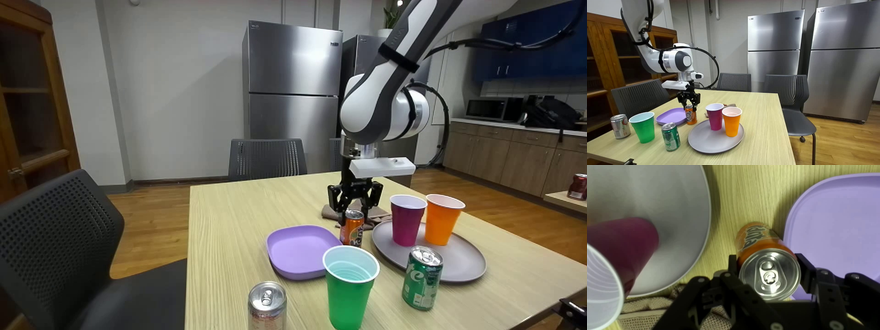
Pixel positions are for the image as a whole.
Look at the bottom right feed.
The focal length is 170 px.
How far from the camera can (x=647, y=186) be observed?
21.1cm

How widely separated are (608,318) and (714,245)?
142mm

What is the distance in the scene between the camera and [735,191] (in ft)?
0.716

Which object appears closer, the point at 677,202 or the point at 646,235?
the point at 646,235

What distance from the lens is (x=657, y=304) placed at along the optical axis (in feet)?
0.846

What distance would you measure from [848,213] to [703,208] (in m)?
0.194

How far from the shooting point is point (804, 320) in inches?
3.25

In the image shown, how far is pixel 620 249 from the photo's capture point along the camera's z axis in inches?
5.37

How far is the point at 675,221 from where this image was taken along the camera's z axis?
0.225 meters

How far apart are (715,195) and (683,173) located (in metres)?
0.046

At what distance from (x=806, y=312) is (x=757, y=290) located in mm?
59

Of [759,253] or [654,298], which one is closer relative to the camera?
[759,253]

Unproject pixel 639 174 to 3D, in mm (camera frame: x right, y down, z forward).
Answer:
(-118, -90, 207)

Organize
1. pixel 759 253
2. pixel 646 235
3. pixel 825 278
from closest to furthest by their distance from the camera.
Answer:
1. pixel 825 278
2. pixel 759 253
3. pixel 646 235

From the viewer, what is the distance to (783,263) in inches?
5.51

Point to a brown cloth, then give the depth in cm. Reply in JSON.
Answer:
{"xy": [646, 318], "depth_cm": 26.4}

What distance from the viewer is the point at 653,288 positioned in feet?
0.830

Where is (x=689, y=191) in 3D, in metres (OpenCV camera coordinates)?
(-0.058, -0.071, 0.212)
